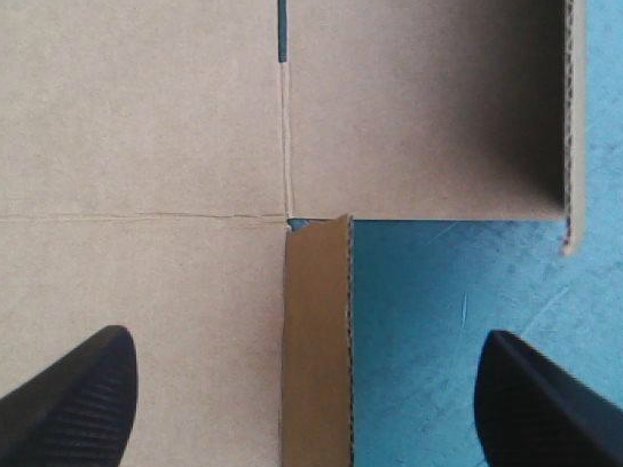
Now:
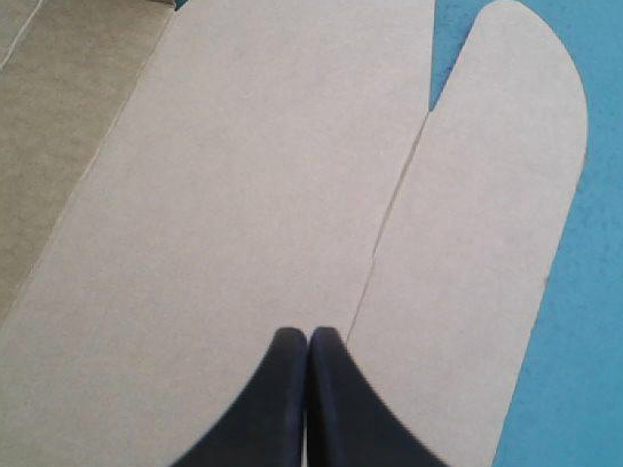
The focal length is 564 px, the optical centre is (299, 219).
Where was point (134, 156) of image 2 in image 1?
[74, 320]
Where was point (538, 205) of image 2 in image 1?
out of view
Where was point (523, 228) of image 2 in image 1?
out of view
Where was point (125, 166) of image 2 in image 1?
[60, 334]
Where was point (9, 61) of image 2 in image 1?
out of view
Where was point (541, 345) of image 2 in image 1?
out of view
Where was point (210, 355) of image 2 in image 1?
out of view
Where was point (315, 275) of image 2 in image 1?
out of view
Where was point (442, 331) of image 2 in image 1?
out of view
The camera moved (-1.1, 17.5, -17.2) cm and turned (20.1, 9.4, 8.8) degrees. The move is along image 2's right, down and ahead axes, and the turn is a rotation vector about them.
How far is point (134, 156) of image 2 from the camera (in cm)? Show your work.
Match in image 1: (74, 320)
Lens distortion: small
Without the rotation = (74, 320) rotated by (-20.1, -9.4, -8.8) degrees = (-49, 623)
Parallax in y = 623 − 156 = 467 px
Pixels from centre = 623 − 219 = 404 px
Depth = (focal length × move down − pixels from centre × move ahead) / parallax = (564 × 17.5 − 404 × (-17.2)) / 467 = (9870 − (-6948.8)) / 467 = 16818.8 / 467 = 36.0 cm
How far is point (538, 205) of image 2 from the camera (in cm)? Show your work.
Match in image 1: out of view, so can't triangulate
Depth by eye ≈ 35.0 cm
